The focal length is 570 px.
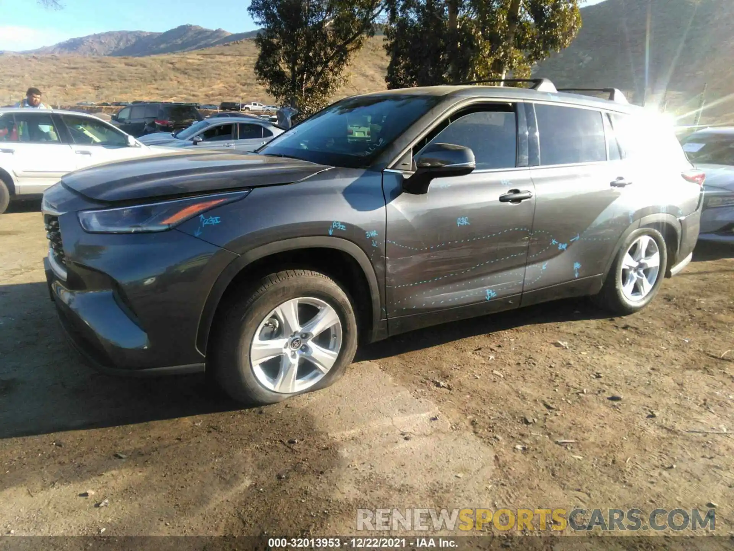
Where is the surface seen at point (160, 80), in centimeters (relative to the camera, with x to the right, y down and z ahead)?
(-2352, -2213, 6488)

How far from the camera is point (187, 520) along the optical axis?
7.63ft

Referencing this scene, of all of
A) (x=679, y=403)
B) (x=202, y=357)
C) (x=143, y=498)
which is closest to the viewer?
(x=143, y=498)

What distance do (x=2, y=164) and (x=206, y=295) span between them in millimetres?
7407

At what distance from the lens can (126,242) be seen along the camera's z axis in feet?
8.87

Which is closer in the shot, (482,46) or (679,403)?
(679,403)

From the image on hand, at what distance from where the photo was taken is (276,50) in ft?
65.5

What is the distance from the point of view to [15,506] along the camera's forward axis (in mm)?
2369

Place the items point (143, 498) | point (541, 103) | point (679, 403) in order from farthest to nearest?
1. point (541, 103)
2. point (679, 403)
3. point (143, 498)

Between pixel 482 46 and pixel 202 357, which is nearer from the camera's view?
pixel 202 357

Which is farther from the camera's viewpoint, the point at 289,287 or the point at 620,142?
the point at 620,142

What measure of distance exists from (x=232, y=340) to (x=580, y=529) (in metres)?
1.81

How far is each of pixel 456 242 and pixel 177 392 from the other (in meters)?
1.89

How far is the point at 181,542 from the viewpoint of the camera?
2201mm

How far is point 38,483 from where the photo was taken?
2518 mm

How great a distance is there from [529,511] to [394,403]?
105 centimetres

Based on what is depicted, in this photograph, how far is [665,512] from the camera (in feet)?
8.13

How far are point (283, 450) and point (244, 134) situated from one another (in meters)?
11.0

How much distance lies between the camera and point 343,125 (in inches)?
157

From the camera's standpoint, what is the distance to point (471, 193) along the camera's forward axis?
11.7 ft

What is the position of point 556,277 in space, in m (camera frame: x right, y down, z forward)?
(1.38, 0.01, 4.15)

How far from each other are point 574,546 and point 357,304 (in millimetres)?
1692

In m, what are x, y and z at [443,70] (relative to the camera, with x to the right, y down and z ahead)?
(2.03, -5.43, 15.09)
